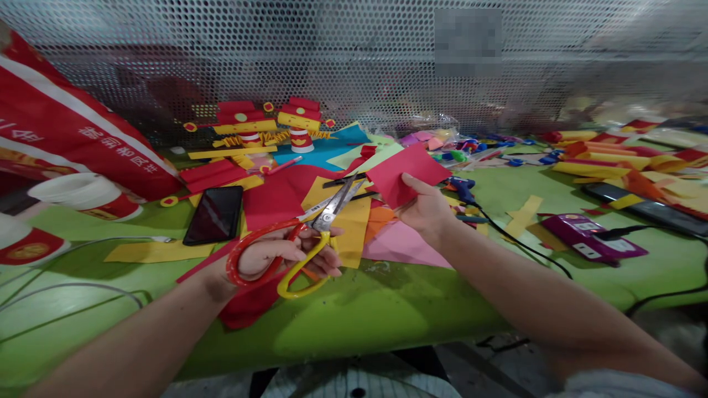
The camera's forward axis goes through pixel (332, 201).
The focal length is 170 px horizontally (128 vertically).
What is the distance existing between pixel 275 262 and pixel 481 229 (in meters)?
0.357

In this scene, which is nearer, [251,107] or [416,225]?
[416,225]

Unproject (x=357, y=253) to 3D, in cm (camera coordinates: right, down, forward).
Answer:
(3.7, 10.3, 26.1)

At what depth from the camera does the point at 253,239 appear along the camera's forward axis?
0.546 feet

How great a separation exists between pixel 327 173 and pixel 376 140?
22.7cm

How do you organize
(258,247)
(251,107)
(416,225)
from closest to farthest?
(258,247) < (416,225) < (251,107)

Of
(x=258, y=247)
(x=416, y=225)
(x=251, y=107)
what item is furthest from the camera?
(x=251, y=107)

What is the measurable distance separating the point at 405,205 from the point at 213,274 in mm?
260

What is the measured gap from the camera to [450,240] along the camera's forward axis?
21.4 centimetres

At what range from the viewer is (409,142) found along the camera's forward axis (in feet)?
1.752

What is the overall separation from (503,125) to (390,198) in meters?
0.801

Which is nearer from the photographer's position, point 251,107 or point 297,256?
point 297,256

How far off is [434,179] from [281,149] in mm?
444

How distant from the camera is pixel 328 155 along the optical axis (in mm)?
502

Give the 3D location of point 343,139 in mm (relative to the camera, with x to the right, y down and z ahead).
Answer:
(35, -264, 552)

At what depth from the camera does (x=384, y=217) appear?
0.326 meters

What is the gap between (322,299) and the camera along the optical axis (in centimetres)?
22.0

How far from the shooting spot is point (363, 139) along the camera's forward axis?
0.542m

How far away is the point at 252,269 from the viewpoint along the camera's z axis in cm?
16.6

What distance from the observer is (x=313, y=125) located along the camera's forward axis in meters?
0.451

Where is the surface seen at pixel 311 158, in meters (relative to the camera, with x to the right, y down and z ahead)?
(-0.060, -0.165, 0.493)

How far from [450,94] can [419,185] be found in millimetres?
619

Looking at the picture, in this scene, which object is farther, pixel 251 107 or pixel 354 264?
pixel 251 107
